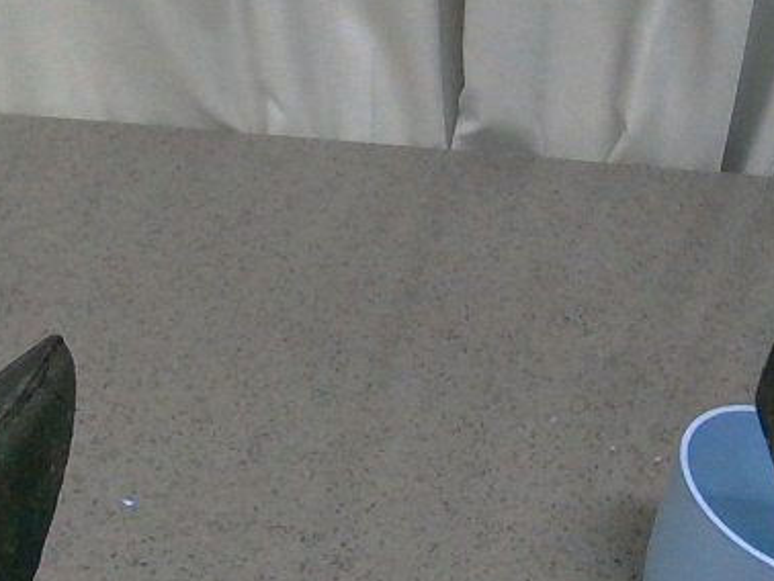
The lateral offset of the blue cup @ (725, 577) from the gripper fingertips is 12.9cm to the right.
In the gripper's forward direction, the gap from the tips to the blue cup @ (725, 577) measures 10.6cm.
